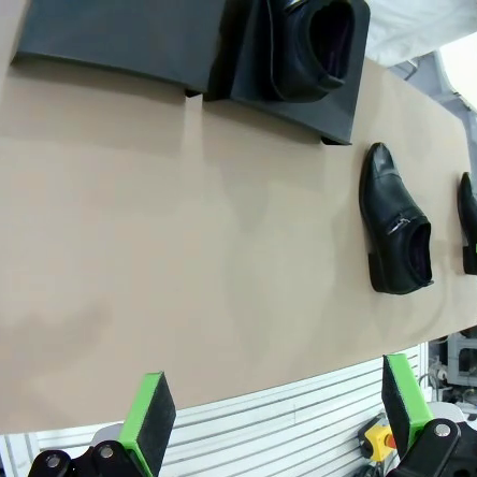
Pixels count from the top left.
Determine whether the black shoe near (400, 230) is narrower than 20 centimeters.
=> yes
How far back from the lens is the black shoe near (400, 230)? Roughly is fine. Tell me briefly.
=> Somewhere near 61 centimeters.
